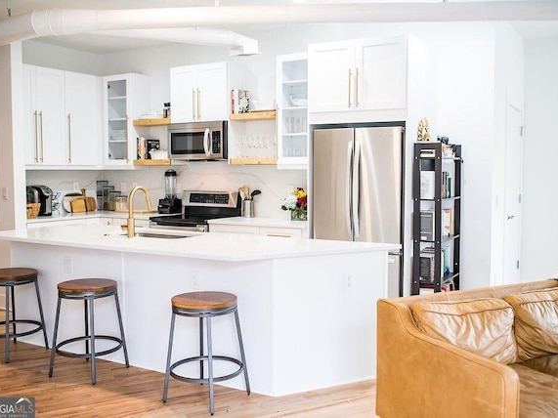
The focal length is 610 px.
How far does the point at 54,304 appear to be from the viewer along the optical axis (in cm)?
469

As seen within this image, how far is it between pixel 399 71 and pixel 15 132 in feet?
12.1

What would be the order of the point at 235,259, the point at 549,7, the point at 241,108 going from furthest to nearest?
the point at 241,108, the point at 549,7, the point at 235,259

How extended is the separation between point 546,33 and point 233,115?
327cm

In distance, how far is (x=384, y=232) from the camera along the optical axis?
16.6 feet

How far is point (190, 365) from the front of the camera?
4001mm

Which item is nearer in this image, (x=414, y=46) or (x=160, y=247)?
(x=160, y=247)

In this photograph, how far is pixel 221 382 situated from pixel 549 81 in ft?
15.4

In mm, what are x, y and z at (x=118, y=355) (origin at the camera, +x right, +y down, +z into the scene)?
(-1145, 1044, 4340)

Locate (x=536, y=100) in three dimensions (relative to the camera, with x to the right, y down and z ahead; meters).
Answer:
(2.74, -1.16, 6.41)

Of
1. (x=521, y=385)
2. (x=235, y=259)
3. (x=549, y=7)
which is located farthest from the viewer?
(x=549, y=7)

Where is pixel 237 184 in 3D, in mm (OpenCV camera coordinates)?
(-447, -272, 6607)

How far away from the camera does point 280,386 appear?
371cm

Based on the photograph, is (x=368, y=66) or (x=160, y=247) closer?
(x=160, y=247)

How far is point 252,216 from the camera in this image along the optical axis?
21.1ft

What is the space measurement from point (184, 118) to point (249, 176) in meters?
0.92

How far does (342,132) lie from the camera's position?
16.9 ft

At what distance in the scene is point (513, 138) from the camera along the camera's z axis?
6.12 metres

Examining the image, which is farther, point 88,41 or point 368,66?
point 88,41

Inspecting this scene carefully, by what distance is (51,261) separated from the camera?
470 centimetres

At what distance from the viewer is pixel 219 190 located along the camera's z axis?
6687 millimetres

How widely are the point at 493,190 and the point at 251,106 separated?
249 centimetres

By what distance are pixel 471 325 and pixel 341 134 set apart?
2.48 metres
